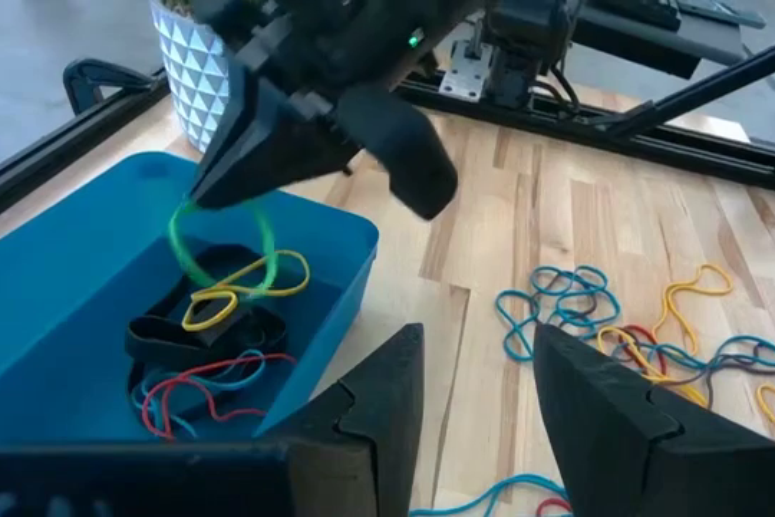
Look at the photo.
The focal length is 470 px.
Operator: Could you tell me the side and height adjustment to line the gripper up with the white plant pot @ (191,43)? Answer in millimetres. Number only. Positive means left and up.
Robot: [+203, +93]
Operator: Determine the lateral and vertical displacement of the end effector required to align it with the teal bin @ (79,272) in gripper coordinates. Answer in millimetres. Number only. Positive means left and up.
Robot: [+243, -52]
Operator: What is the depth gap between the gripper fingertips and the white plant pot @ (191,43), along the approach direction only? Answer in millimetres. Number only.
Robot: 296
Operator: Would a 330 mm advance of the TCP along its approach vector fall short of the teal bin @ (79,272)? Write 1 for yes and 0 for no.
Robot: 0
